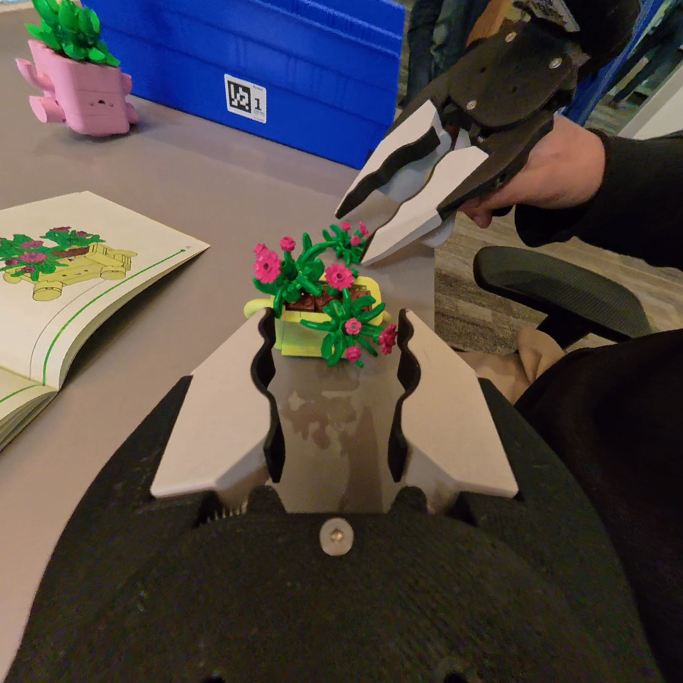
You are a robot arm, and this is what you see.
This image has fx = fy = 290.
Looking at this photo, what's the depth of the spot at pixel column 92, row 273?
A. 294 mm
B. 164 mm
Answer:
B. 164 mm
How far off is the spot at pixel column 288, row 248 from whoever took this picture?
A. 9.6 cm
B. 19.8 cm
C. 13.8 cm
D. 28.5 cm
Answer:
C. 13.8 cm
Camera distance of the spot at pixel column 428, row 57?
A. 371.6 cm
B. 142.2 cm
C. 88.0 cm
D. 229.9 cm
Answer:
B. 142.2 cm
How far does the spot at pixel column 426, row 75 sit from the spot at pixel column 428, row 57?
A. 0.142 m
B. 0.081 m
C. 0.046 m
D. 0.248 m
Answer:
B. 0.081 m
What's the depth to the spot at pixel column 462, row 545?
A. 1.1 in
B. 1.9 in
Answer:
B. 1.9 in
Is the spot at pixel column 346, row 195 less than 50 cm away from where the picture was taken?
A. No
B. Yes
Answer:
B. Yes
